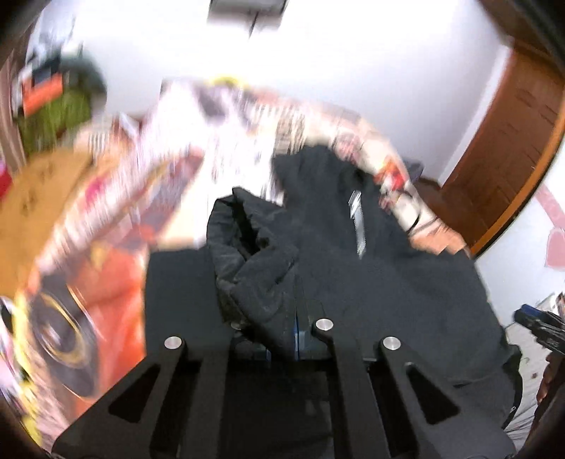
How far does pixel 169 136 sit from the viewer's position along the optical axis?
36.8 centimetres

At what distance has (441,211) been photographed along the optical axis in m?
1.60

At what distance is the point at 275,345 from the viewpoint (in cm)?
7.3

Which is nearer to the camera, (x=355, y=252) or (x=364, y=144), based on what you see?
(x=355, y=252)

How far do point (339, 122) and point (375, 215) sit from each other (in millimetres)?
402

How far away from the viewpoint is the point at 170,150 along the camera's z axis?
0.36m

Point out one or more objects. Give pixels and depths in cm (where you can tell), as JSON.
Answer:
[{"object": "zipper", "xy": [357, 222], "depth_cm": 30.0}, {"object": "hoodie", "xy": [257, 261]}]

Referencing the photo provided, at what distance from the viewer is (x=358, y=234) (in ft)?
0.96

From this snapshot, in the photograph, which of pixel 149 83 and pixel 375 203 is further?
pixel 149 83

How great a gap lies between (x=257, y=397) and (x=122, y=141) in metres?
0.89

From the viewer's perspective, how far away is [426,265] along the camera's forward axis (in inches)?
10.79

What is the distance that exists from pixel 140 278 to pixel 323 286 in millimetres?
214

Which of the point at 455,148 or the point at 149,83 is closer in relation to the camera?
the point at 149,83

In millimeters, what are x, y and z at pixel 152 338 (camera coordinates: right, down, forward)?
(-131, 110, 166)

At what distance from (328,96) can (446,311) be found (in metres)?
1.40

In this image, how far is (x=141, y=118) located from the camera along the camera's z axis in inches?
24.91

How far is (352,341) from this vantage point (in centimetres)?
6.8

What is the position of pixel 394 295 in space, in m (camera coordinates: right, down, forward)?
(0.129, 0.078, 0.221)
